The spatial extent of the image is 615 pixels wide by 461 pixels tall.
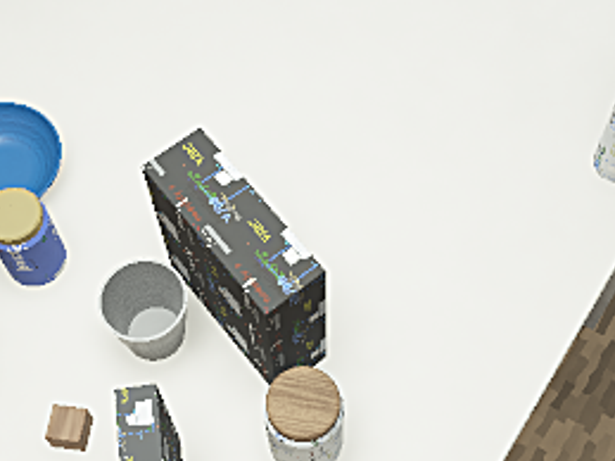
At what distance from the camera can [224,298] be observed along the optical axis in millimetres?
1052

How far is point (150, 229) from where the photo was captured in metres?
1.214

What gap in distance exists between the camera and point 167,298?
1150mm

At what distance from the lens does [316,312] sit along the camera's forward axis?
102.5 cm

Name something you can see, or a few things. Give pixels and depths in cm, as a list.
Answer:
- jar (24, 236): 109.1 cm

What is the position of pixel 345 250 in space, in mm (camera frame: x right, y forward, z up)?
(39, 1199, -21)

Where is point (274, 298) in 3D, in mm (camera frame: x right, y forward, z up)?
(-27, 949, -55)

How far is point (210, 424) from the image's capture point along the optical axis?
3.680 ft

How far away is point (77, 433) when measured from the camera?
3.565ft

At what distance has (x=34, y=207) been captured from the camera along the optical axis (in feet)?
3.613

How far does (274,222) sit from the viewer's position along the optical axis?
0.979 meters
